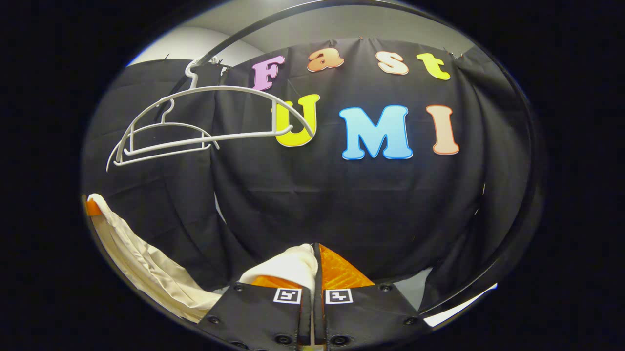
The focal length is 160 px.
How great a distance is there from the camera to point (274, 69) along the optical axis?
2.530ft

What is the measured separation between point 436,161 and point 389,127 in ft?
1.02

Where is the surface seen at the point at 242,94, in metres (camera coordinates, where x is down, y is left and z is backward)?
(-0.666, 0.491, -0.854)

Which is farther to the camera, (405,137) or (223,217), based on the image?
(223,217)

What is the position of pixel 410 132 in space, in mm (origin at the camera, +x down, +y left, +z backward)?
(-255, -467, -620)

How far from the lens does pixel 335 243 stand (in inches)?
33.18

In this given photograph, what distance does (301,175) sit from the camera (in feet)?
2.68

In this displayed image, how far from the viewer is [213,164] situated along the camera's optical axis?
0.92 m

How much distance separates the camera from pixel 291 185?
84.3 cm

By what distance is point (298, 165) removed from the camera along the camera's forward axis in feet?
2.67

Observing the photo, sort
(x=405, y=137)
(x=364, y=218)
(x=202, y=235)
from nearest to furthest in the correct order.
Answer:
(x=405, y=137) < (x=364, y=218) < (x=202, y=235)

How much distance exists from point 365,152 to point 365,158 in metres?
0.03

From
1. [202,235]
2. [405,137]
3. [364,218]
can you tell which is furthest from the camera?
[202,235]

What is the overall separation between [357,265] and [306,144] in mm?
906

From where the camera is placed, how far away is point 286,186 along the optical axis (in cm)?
85.2

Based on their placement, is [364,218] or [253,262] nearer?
[364,218]

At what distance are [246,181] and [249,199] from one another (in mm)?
135

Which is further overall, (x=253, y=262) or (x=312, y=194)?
(x=253, y=262)

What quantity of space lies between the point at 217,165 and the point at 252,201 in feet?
1.24

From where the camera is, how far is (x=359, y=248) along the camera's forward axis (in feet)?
2.67

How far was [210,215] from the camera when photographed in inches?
36.61

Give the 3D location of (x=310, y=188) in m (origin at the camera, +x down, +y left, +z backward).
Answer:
(0.054, 0.018, -0.816)

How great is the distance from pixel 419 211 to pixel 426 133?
460 mm
